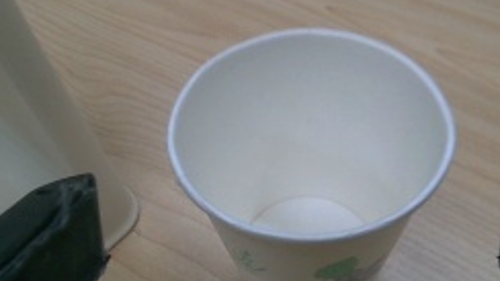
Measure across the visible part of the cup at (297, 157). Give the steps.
Real size ~ 6.5 cm
Edges: (186, 84), (402, 226)
Apparent size = sqrt((402 - 186)**2 + (226 - 84)**2) = 258 px
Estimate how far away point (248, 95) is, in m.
0.137
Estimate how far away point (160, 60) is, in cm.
26.4
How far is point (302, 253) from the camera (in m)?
0.100
